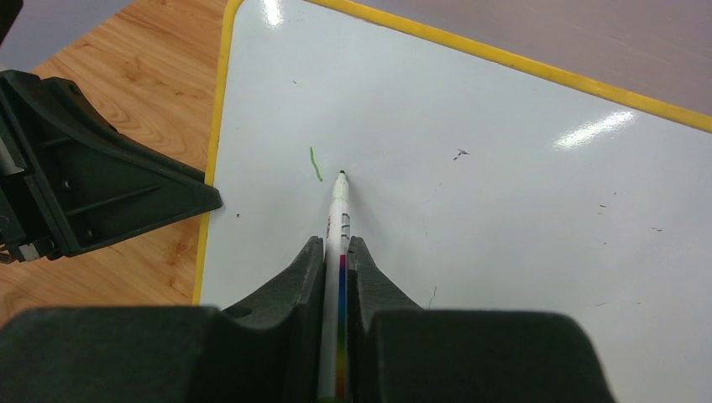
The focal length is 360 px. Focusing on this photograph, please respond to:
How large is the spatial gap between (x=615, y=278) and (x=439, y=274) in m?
0.09

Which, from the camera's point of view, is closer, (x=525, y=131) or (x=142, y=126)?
(x=525, y=131)

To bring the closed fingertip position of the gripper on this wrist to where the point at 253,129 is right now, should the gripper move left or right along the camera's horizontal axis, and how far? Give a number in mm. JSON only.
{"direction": "left", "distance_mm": 51}

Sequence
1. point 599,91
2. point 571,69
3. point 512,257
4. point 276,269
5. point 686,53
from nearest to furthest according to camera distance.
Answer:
point 599,91 < point 512,257 < point 276,269 < point 686,53 < point 571,69

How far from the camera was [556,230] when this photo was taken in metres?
0.18

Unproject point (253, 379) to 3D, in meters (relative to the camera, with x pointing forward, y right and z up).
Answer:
(0.052, -0.014, -0.026)

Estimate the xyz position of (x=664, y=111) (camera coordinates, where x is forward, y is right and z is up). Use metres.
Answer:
(0.149, 0.130, 0.037)

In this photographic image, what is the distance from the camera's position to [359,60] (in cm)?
17.4

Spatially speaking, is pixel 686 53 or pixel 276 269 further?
pixel 686 53

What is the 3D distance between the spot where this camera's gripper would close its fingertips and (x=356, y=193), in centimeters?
5.8

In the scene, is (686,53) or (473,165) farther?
(686,53)

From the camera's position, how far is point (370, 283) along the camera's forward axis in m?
0.09

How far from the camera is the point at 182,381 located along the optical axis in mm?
31

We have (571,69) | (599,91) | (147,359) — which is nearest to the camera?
(147,359)

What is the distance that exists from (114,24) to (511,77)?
559 mm

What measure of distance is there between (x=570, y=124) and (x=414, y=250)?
3.91 inches

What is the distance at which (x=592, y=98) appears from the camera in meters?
0.15

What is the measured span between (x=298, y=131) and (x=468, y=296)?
5.30 inches

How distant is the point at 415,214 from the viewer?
0.20m

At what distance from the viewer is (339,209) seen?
166mm

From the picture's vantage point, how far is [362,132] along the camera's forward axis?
7.37 inches

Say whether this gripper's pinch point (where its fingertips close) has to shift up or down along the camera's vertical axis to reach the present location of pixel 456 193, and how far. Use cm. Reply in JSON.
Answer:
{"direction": "up", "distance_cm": 2.2}

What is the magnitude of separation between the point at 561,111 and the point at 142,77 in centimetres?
48.3

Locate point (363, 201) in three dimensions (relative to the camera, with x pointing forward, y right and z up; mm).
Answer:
(202, 6, -1)

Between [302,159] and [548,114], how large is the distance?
0.12 meters

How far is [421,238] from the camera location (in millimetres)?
201

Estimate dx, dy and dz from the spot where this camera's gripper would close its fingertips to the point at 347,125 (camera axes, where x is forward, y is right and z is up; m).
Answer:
(0.039, 0.003, 0.058)
